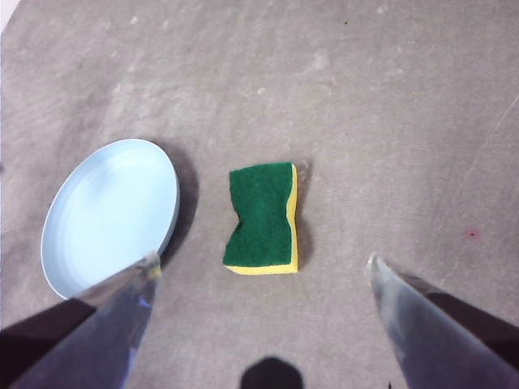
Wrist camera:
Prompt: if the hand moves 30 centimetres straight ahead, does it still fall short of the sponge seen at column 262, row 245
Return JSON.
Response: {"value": false}

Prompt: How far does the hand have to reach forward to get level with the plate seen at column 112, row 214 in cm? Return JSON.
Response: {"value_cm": 29.9}

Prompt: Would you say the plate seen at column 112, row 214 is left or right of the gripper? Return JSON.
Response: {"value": "left"}

